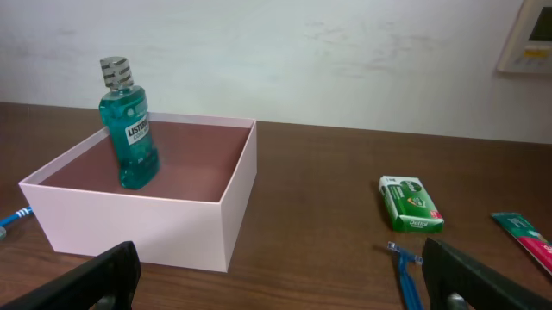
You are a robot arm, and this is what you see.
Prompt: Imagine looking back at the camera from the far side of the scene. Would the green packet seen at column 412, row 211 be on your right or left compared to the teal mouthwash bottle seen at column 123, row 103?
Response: left

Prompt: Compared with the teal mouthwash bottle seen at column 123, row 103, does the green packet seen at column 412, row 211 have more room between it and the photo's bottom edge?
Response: no

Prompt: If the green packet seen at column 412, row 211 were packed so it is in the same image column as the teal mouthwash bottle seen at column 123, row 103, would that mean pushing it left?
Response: yes

